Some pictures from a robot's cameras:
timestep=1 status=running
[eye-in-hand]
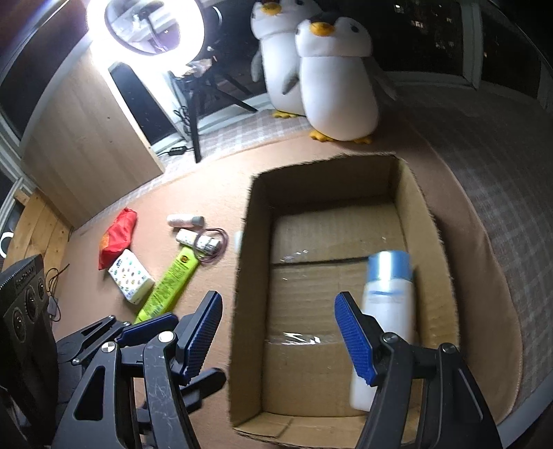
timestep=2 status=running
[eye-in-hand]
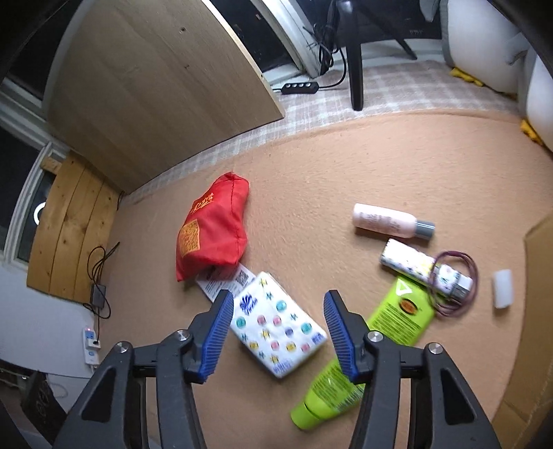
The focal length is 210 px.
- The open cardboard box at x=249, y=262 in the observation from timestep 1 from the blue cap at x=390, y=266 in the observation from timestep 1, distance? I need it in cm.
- Approx. 13.1 cm.
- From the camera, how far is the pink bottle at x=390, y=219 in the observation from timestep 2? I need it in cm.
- Approx. 15.3 cm.
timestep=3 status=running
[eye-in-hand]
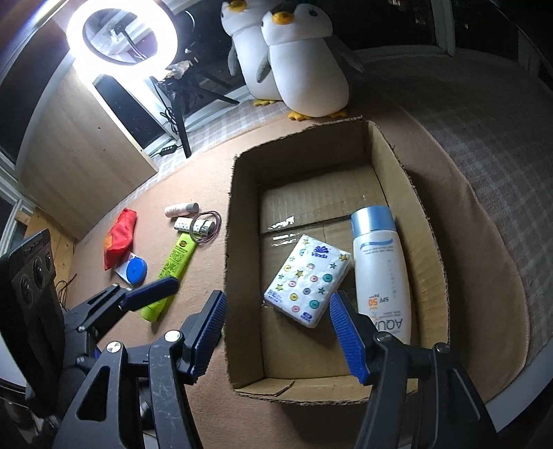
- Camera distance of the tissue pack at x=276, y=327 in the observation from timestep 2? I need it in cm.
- Approx. 15.1 cm.
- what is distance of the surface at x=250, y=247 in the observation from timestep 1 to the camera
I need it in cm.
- Approx. 20.5 cm.
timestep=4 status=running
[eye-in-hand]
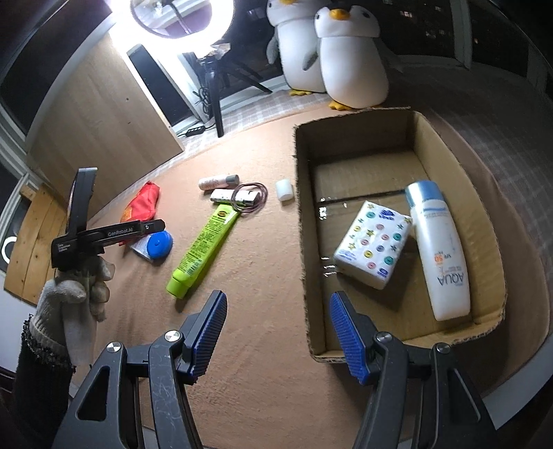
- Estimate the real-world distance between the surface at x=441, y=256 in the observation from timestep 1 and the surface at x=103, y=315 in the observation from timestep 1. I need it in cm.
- Approx. 52.8 cm.
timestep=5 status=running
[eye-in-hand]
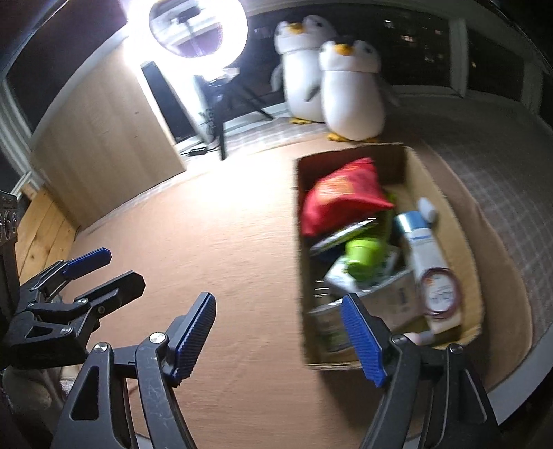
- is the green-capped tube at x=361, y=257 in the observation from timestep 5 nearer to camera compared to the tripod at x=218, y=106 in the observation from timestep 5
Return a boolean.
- True
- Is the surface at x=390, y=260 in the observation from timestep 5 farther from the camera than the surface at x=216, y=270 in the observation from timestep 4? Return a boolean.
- False
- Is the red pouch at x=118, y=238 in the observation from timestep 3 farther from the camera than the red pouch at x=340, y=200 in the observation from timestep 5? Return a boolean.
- True
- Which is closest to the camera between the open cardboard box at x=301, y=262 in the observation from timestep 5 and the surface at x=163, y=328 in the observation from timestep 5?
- The open cardboard box at x=301, y=262 in the observation from timestep 5.
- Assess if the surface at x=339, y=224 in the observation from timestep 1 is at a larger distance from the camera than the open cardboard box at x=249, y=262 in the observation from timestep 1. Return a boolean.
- True
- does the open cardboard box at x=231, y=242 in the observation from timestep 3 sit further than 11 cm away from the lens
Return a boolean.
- True
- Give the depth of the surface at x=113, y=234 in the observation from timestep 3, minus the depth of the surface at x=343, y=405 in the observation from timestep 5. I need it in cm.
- 19.0 cm.
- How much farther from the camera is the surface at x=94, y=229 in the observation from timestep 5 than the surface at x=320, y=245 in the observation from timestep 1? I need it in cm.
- 30.0 cm.
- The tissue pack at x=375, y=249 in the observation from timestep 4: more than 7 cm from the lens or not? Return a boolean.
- True
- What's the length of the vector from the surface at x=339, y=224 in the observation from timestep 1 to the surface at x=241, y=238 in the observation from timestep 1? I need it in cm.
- Approx. 11.3 cm.
